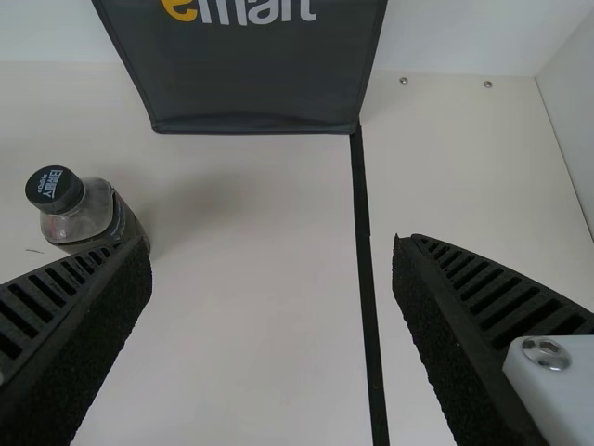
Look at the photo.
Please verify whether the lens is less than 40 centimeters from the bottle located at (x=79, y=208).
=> Yes
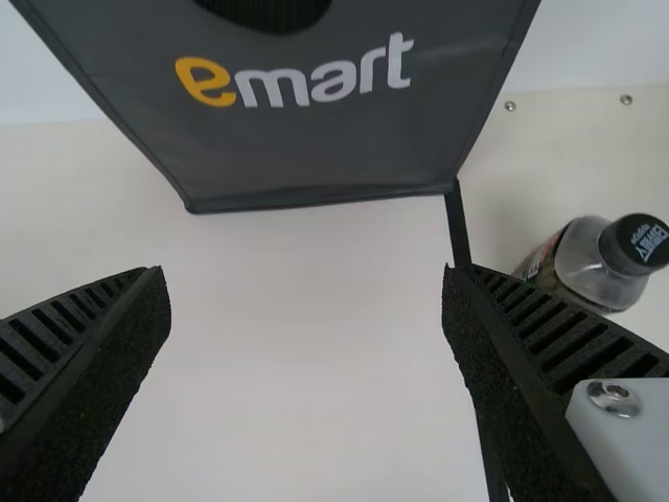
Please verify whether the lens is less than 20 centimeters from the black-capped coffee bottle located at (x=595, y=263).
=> No
